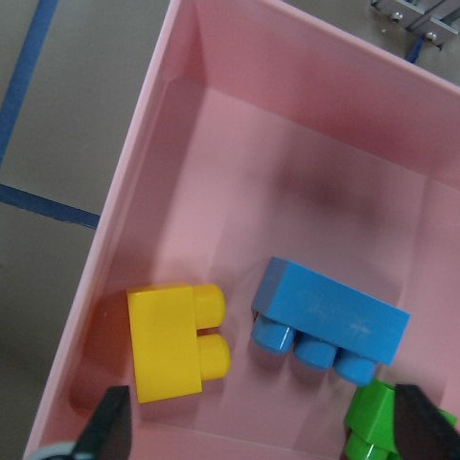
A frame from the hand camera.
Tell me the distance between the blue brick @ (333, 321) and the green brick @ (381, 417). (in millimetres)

75 mm

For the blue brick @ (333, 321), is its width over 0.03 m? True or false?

true

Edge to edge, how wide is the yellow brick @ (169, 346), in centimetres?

5.7 cm

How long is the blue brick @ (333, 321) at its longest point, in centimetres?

10.0 cm

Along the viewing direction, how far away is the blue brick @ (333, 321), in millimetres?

282 mm

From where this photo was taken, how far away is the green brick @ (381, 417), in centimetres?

29.3 cm

